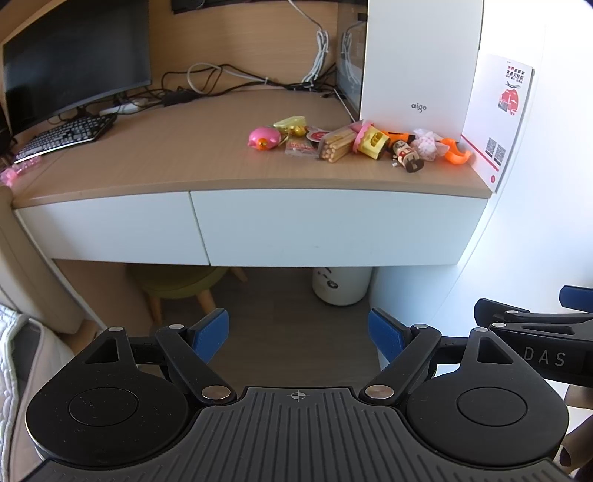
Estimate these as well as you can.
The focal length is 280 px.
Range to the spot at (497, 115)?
12.6 inches
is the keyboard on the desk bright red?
no, it's black.
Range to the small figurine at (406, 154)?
14.9 inches
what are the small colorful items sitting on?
they're on a wood-toned desktop with white drawer fronts.
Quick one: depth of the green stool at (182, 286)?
33.0 inches
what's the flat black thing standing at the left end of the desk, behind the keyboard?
it's a computer monitor.
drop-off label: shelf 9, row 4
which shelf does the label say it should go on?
the label says shelf 9.
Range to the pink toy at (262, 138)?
15.9 inches
